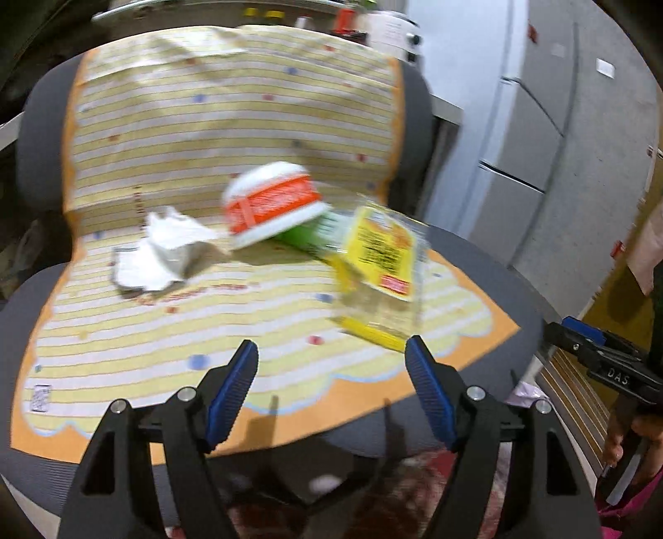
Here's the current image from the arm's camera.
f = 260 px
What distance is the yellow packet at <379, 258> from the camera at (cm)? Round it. The camera is 26 centimeters from the yellow packet at <379, 258>.
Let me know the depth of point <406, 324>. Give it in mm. Maybe 232 millimeters.
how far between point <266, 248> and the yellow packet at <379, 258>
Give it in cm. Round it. Straight line: 15 centimeters.
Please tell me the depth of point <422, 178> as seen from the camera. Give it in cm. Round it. It's roughly 66 centimeters from the lens.
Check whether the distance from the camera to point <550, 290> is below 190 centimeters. Yep.
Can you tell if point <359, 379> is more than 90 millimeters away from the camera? Yep.
